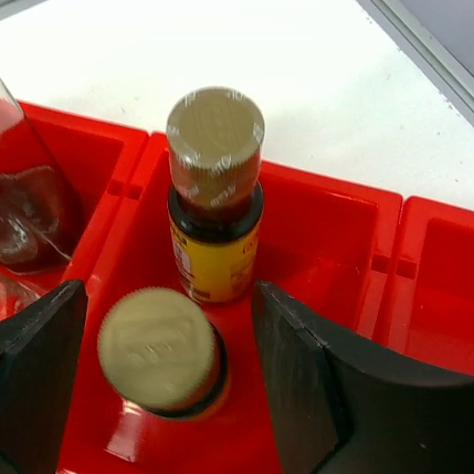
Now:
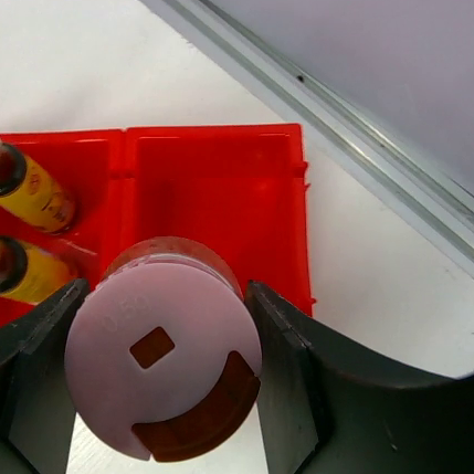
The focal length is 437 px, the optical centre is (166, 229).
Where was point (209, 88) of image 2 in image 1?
[468, 169]
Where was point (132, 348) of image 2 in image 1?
moved
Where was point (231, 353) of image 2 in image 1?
moved
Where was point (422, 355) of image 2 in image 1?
out of view
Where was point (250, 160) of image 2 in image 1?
out of view
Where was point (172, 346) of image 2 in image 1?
out of view
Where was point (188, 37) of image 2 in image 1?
[442, 93]
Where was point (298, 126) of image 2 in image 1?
out of view
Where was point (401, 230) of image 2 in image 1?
out of view
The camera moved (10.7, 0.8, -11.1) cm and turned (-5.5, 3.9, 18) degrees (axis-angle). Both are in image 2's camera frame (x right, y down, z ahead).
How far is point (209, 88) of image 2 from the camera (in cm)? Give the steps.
Match in image 1: (468, 169)
Lens distortion: too large to triangulate
Depth by eye ≈ 38.2 cm
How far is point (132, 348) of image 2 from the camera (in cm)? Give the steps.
Match in image 1: it moved, so can't triangulate
Depth by eye ≈ 9.8 cm
